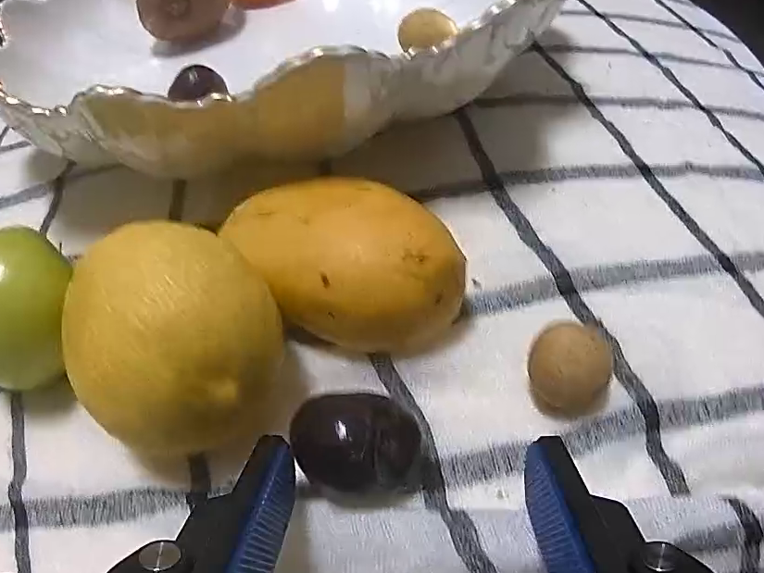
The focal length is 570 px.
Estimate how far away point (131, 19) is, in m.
0.277
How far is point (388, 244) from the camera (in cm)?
14.1
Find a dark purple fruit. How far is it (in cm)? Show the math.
Location: (356, 430)
Endpoints: (359, 392), (359, 495)
Apparent size = 495 - 392 = 103 px
Actual size ≈ 2.3 cm
Distance from the camera = focal length · actual size / apparent size = 570 · 2.3 / 103 = 12.7 cm
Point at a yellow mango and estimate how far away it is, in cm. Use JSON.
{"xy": [345, 264], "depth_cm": 13.9}
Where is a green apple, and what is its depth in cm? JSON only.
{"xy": [9, 305], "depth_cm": 12.6}
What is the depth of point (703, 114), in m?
0.234
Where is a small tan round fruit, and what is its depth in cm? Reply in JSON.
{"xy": [569, 367], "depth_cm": 13.5}
